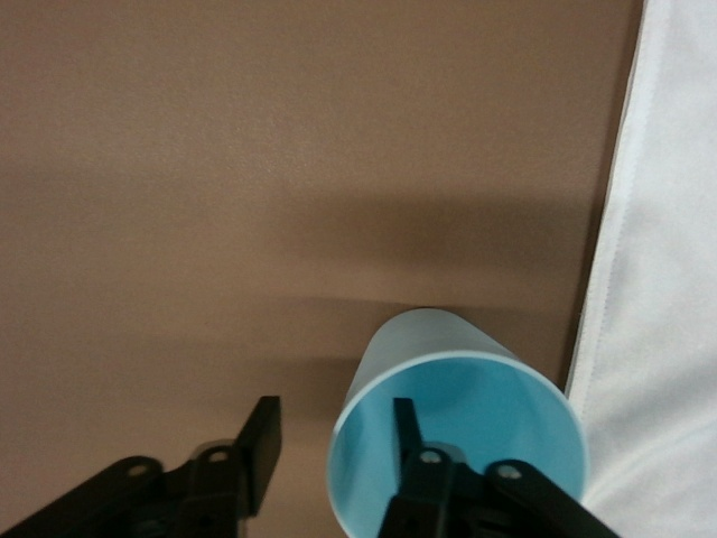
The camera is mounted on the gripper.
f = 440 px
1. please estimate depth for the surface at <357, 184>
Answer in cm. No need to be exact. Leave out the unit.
19
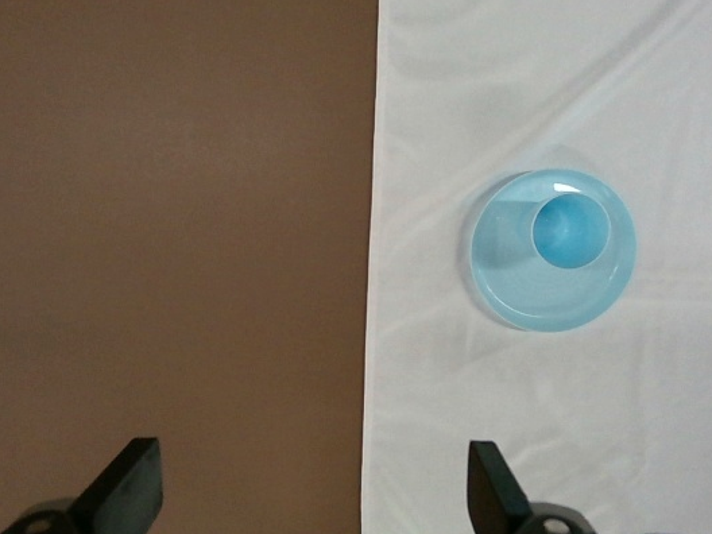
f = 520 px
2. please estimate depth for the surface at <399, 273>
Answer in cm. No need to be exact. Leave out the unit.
61
